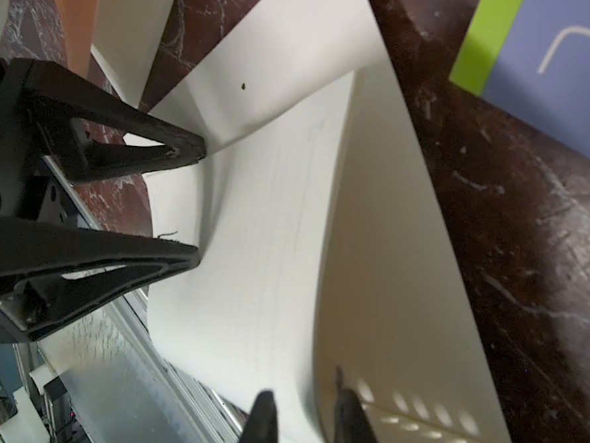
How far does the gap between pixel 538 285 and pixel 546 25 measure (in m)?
0.07

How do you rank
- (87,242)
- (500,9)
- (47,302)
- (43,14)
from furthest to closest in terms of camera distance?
(43,14)
(47,302)
(87,242)
(500,9)

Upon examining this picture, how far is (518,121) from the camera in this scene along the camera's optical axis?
118mm

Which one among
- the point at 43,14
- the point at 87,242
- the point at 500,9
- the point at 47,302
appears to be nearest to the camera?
the point at 500,9

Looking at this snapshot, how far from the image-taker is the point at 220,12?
178 millimetres

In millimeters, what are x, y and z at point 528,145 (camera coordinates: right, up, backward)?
(63, 20, -118)

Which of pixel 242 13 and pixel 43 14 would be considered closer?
pixel 242 13

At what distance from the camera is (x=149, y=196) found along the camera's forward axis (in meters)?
0.29

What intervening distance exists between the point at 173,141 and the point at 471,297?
14.5 cm

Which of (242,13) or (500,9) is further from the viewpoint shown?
(242,13)

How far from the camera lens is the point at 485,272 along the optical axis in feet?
0.48

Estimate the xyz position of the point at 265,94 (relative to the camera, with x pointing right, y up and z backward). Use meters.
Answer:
(-0.012, 0.049, -0.179)

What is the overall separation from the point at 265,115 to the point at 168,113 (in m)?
0.08

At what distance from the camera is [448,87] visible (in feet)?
0.41

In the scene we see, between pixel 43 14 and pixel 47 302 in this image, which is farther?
pixel 43 14

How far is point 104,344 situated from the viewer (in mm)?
512

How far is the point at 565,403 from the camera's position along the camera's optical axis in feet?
0.48

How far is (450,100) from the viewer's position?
0.13 m

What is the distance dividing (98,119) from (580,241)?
189 millimetres

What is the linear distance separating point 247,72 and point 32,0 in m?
0.23

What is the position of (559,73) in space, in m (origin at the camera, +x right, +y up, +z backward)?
(0.063, 0.033, -0.101)

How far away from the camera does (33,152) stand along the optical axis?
20.7cm

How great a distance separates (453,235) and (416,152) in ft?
0.10
